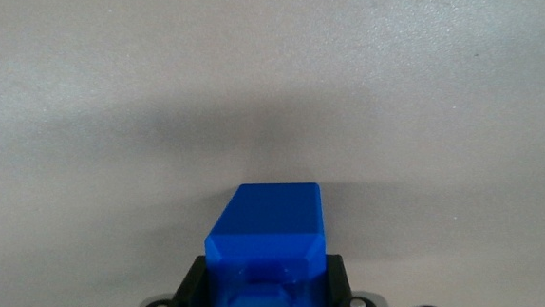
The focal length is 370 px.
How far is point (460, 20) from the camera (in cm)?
18.6
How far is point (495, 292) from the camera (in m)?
0.212
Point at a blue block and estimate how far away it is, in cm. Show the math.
Position in the image: (266, 246)
Opposite edges: (207, 266), (325, 265)
Span in pixels = √((325 − 207)² + (266 − 265)²) = 118 px
Actual span ≈ 4.5 cm
Depth = focal length × actual span ÷ span in pixels = 370 × 4.5 ÷ 118 = 14.1 cm
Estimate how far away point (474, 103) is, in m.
0.194
